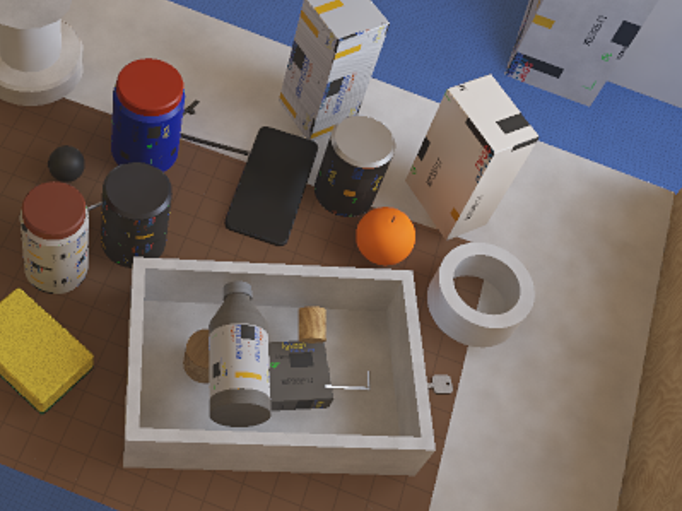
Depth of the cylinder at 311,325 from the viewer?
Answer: approximately 42.9 inches
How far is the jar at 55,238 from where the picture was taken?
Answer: approximately 39.8 inches
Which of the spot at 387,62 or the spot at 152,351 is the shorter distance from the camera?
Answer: the spot at 152,351
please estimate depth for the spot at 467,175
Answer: approximately 45.9 inches
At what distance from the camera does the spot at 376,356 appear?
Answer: approximately 45.4 inches
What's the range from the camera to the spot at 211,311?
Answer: approximately 44.8 inches
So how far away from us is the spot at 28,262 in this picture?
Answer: approximately 42.0 inches
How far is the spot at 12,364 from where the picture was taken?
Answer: approximately 40.3 inches
